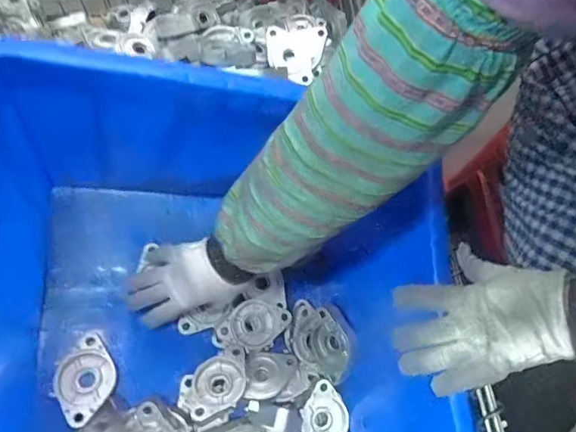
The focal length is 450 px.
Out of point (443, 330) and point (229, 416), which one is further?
point (229, 416)

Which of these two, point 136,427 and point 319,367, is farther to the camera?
point 319,367

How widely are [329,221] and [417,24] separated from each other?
169mm

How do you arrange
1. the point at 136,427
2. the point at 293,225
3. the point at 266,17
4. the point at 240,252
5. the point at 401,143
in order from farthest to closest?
the point at 266,17 → the point at 136,427 → the point at 240,252 → the point at 293,225 → the point at 401,143

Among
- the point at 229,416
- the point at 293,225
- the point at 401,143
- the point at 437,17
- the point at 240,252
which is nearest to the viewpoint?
the point at 437,17

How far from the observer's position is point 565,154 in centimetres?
39.7

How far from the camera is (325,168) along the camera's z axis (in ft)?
1.060

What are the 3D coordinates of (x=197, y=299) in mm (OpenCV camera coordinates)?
(-104, 97, 516)

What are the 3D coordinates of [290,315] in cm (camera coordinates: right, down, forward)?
(0.3, 13.5, 60.5)

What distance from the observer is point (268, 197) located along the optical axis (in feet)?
1.212

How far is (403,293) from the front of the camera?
41.1 cm

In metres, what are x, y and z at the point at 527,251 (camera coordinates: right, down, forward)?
(0.224, 0.033, 0.414)

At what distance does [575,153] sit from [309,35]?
1.456 feet

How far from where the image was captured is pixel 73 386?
1.677ft

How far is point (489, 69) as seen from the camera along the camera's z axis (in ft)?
0.783

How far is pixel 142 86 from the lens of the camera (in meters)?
0.391

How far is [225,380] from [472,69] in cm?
45.8

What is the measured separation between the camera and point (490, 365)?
14.49 inches

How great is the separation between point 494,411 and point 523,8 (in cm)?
31.3

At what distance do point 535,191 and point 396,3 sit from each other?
10.79 inches

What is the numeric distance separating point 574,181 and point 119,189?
51.9 centimetres

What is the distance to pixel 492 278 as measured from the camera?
39.8cm

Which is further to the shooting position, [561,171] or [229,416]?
[229,416]
